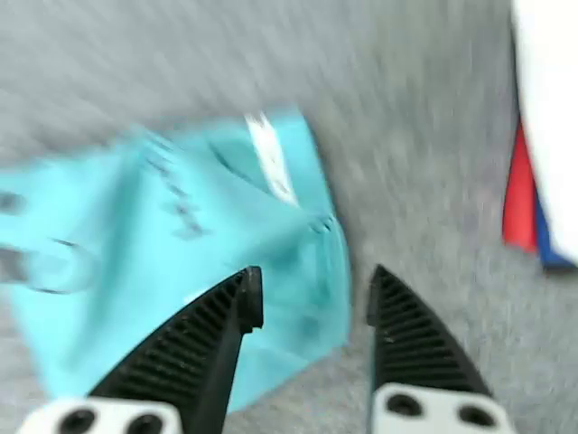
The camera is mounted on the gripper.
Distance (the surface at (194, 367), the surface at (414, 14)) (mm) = 216
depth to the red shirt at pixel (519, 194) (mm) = 235
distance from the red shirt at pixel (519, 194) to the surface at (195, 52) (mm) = 195
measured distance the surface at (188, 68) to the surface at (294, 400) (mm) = 202
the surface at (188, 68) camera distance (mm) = 216
